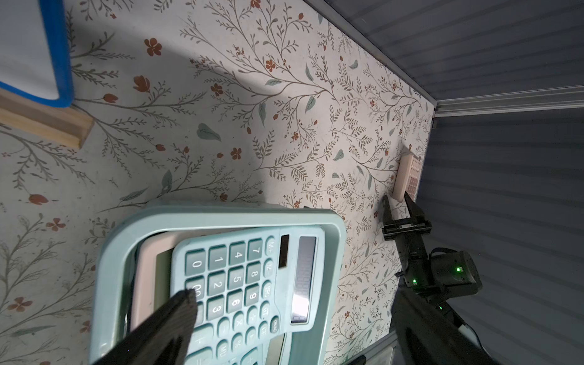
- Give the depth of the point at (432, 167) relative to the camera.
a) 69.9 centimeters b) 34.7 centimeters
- a) 69.9 centimeters
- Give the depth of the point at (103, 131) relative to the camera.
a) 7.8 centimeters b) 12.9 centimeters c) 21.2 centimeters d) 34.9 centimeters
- c) 21.2 centimeters
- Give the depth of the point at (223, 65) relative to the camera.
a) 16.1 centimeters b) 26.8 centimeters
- b) 26.8 centimeters
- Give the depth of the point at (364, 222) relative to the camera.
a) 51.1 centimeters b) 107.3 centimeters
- a) 51.1 centimeters
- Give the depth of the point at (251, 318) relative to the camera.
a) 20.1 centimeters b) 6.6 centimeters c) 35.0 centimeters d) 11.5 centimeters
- a) 20.1 centimeters
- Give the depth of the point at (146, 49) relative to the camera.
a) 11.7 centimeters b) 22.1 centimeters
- b) 22.1 centimeters
